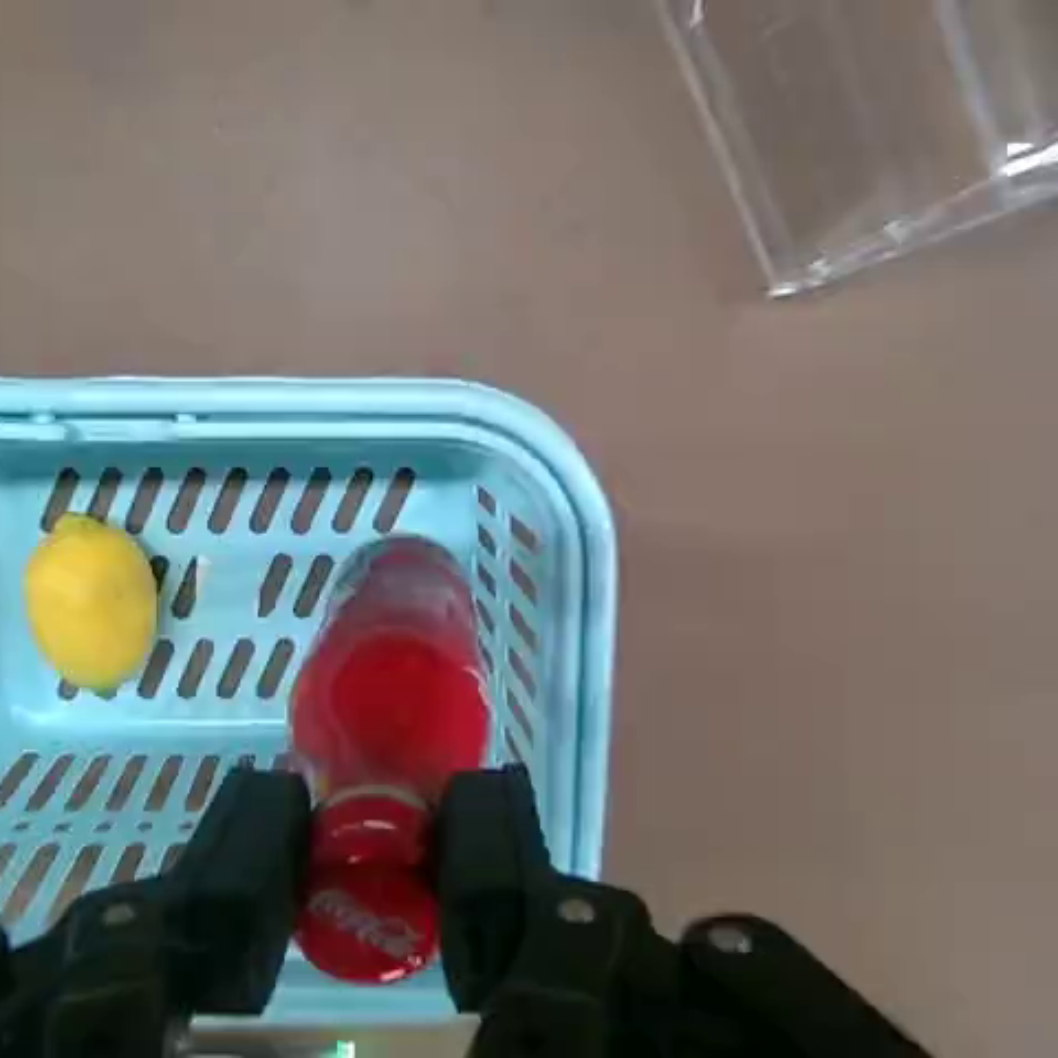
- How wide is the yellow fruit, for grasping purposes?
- 6.2 centimeters or so.
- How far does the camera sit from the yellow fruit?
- Close to 39.7 centimeters.
